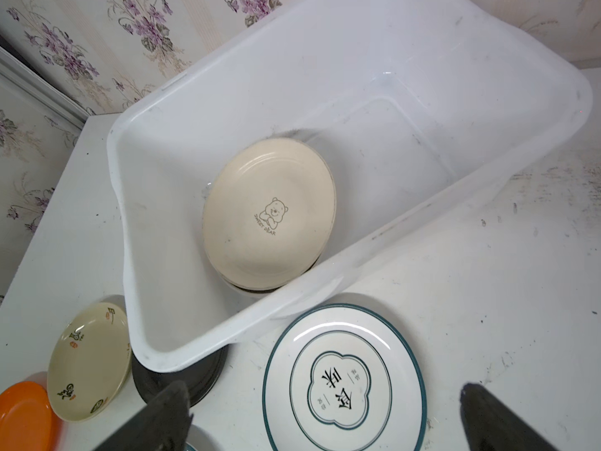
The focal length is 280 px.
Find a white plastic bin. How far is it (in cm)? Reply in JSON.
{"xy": [429, 99], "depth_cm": 39.0}
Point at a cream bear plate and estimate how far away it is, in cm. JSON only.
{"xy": [271, 203], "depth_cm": 40.7}
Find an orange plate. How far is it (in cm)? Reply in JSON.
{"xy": [17, 430], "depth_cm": 41.3}
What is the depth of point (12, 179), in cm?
57.8
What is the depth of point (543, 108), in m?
0.238
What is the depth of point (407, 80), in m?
0.418
